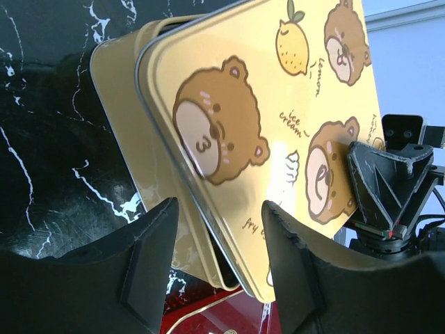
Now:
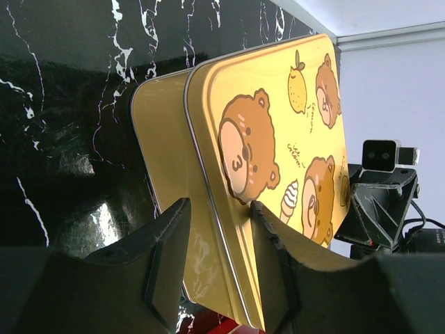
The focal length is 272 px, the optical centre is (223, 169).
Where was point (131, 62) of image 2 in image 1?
[108, 32]
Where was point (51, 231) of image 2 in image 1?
[34, 179]
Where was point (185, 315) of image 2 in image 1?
[176, 279]
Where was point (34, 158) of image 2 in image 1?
[16, 111]
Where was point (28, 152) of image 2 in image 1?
[10, 105]
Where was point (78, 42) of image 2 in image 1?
[55, 10]
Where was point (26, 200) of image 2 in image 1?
[10, 148]
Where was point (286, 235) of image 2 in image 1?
on the gripper
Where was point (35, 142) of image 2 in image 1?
[16, 98]
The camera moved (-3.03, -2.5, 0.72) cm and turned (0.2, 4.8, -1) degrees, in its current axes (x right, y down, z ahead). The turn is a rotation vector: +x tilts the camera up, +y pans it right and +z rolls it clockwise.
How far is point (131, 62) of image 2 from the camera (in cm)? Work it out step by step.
Same point in image 1: (108, 32)
Lens distortion: small
Without the rotation = (108, 32) rotated by (-0.2, -4.8, 1) degrees = (83, 25)
Disparity in x = 83 - 131 = -48 px
Pixels from centre = 83 - 223 = -140 px
Depth = (focal length · move right - pixels from centre · move ahead) / disparity = (272 · (-3.03) - (-140) · 0.72) / (-48) = (-824.16 - (-100.8)) / (-48) = -723.36 / (-48) = 15.1 cm
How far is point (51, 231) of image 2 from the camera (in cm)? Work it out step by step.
Same point in image 1: (34, 179)
Lens distortion: small
Without the rotation = (34, 179) rotated by (-0.2, -4.8, 1) degrees = (-2, 177)
Disparity in y = 177 - 231 = -54 px
Pixels from centre = 177 - 169 = 8 px
Depth = (focal length · move down - pixels from centre · move ahead) / disparity = (272 · (-2.5) - 8 · 0.72) / (-54) = (-680 - 5.76) / (-54) = -685.76 / (-54) = 12.7 cm
